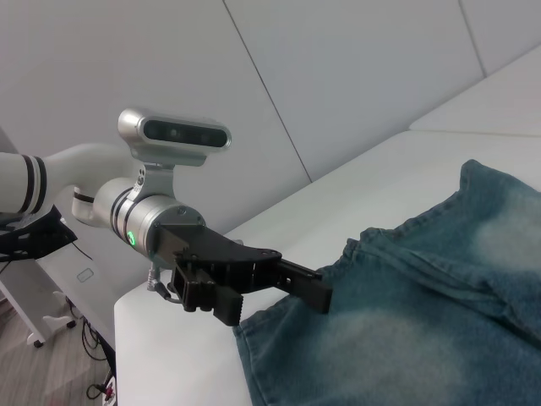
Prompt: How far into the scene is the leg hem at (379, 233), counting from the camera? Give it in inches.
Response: 22.5 in.

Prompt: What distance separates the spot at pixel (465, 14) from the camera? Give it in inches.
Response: 37.3 in.

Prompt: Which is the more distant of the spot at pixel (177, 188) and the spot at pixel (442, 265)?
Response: The spot at pixel (177, 188).

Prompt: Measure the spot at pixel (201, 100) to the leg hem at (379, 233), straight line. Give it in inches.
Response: 16.8 in.

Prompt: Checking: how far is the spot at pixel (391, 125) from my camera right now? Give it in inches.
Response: 37.9 in.

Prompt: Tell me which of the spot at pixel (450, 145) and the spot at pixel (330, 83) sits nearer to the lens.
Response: The spot at pixel (450, 145).

